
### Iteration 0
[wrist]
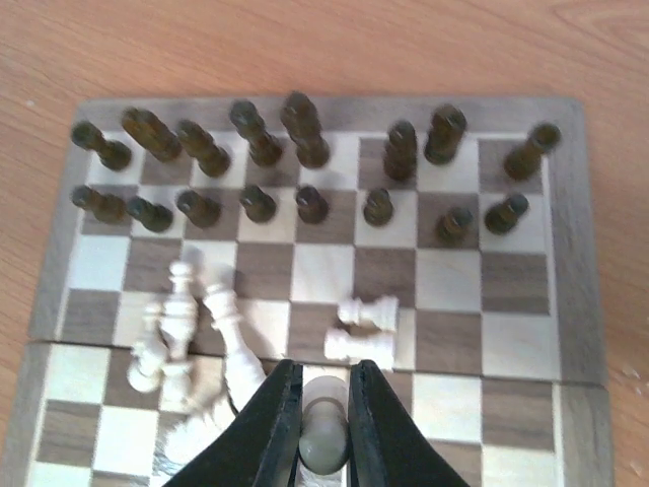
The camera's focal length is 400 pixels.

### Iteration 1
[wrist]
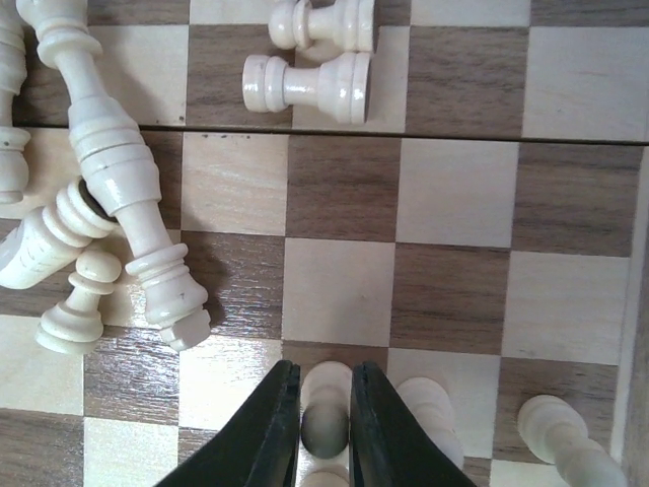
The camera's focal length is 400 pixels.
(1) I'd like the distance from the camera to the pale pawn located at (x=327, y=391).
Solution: About 9.4 cm from the camera.
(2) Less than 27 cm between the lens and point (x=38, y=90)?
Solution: Yes
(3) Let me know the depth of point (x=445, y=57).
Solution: 10.5 cm, roughly.
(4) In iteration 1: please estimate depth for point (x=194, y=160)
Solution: It's roughly 11.3 cm from the lens.
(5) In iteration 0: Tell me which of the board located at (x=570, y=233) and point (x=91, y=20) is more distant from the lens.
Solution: I think point (x=91, y=20).
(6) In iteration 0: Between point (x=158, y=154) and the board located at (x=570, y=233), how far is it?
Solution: Best guess: 21.5 cm.
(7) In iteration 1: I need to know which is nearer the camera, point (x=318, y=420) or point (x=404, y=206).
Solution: Pretty sure it's point (x=318, y=420).
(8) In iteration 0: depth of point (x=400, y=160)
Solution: Around 18.8 cm.
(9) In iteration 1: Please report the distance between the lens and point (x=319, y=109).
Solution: Point (x=319, y=109) sits about 9.9 cm away.
